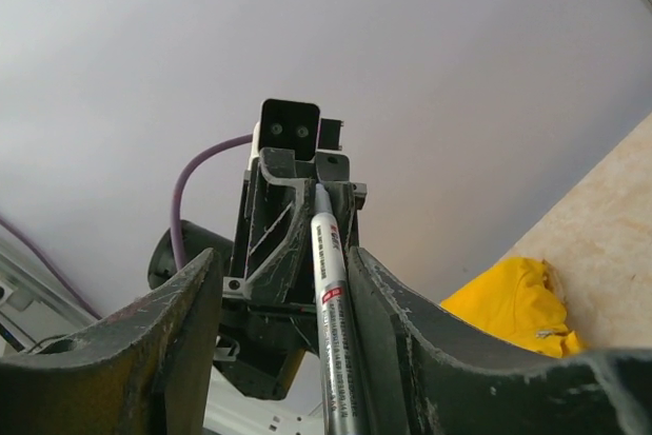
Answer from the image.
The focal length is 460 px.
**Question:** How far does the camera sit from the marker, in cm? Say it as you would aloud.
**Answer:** ten centimetres

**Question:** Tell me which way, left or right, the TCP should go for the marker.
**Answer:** right

